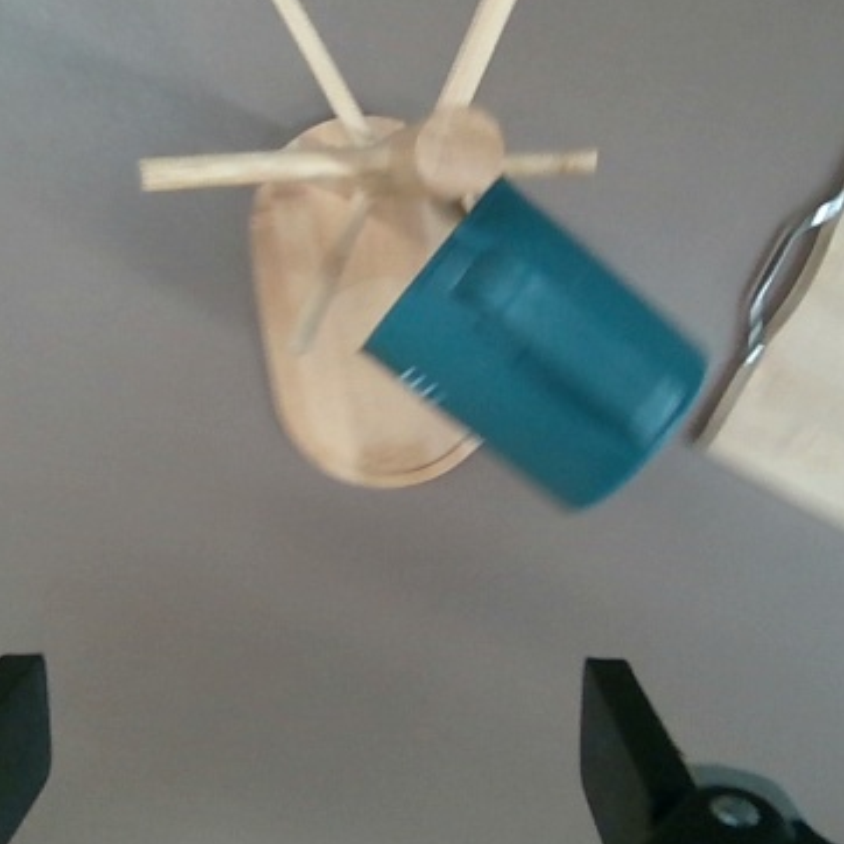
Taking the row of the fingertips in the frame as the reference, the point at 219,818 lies below it.
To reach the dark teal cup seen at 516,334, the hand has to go right.
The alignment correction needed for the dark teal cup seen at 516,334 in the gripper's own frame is 5 centimeters right and 6 centimeters up.
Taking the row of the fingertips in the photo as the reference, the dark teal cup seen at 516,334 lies above it.
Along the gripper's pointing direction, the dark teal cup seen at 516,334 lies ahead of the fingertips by 12 centimeters.
